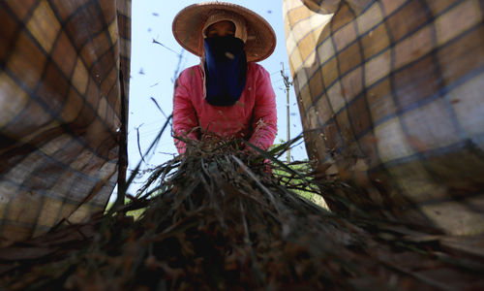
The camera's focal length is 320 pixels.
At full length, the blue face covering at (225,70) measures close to 0.29 m.
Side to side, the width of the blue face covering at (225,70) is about 0.17 m.
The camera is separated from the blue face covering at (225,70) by 1.34 m.
